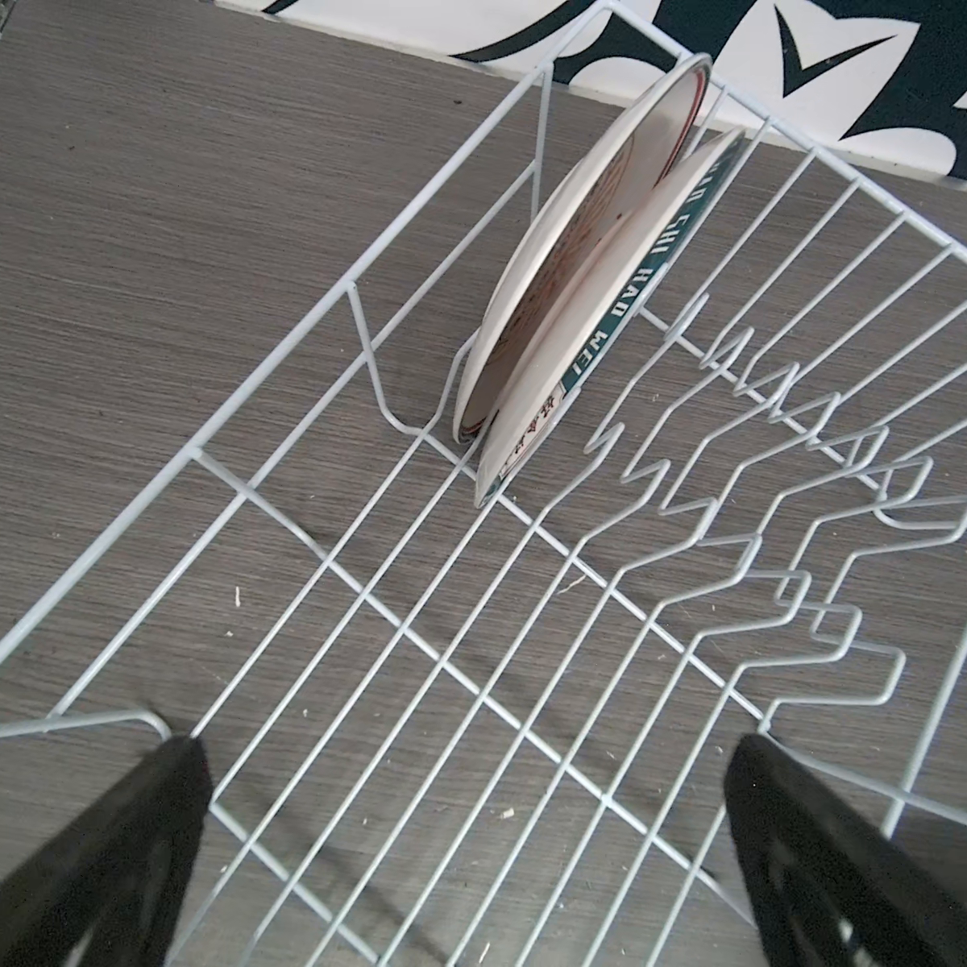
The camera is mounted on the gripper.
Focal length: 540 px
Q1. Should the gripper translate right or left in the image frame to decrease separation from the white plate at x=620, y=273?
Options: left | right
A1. right

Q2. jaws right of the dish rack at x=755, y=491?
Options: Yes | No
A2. No

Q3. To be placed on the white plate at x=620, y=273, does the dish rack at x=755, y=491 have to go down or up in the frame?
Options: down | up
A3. up

